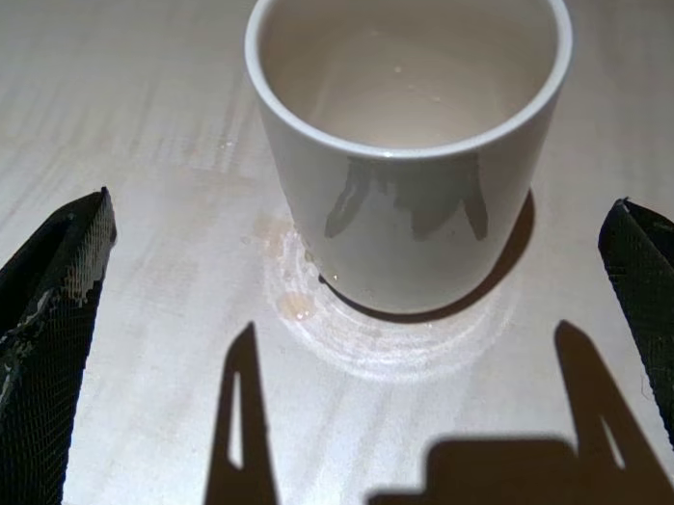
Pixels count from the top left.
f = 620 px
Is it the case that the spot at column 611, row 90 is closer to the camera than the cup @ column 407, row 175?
no
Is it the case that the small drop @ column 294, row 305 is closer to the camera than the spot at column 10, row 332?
no
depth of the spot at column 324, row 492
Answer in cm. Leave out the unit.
18.8
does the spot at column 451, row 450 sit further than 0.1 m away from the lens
yes
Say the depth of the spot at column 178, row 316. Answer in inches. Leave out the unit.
8.6
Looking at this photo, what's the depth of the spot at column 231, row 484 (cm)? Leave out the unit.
19.2
